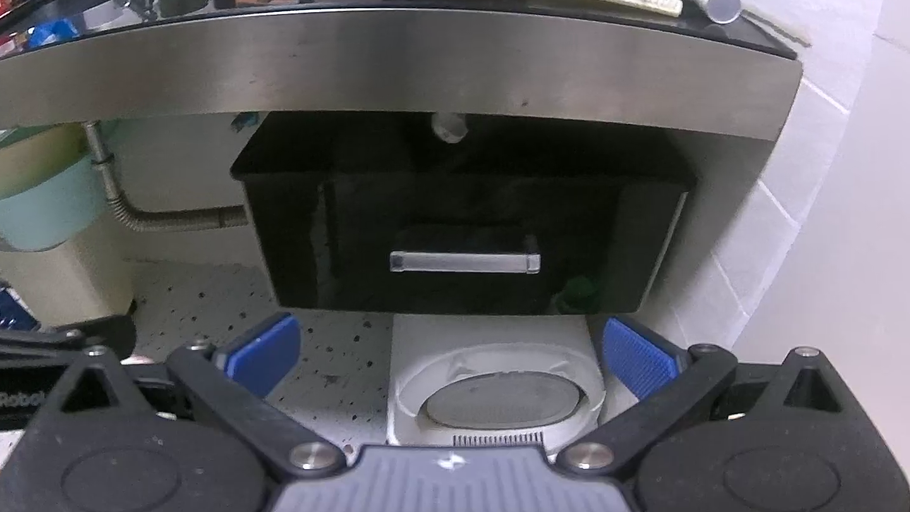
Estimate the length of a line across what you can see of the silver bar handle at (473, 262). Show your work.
Real size ~ 14.6 cm
Endpoints: (389, 261), (540, 263)
Size in the image = sqrt((540 - 389)**2 + (263 - 261)**2) = 151 px
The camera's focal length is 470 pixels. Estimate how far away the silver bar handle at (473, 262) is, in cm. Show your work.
Distance = focal length * real size / size in the image = 470 * 14.6 / 151 = 45.4 cm
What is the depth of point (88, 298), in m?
0.767
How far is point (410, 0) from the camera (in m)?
0.274
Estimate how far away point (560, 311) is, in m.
0.545
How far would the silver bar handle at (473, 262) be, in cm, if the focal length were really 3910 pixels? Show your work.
Distance = focal length * real size / size in the image = 3910 * 14.6 / 151 = 378.1 cm
